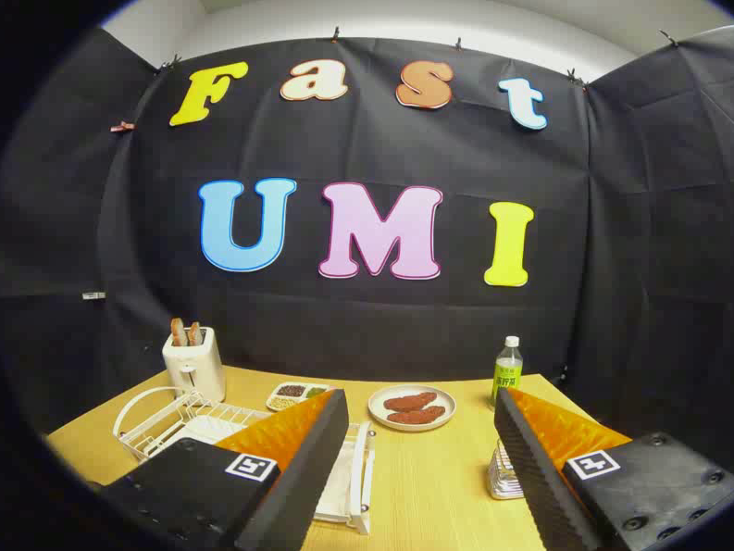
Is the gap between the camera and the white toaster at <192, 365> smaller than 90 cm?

Yes.

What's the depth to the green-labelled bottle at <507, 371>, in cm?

Roughly 57.6 cm.

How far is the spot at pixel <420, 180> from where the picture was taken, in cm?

Roughly 87.0 cm.

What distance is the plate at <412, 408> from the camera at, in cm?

Roughly 62.9 cm.

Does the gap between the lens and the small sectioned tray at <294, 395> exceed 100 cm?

No.

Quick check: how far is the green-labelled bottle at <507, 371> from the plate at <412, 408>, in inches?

Roughly 9.3 in.

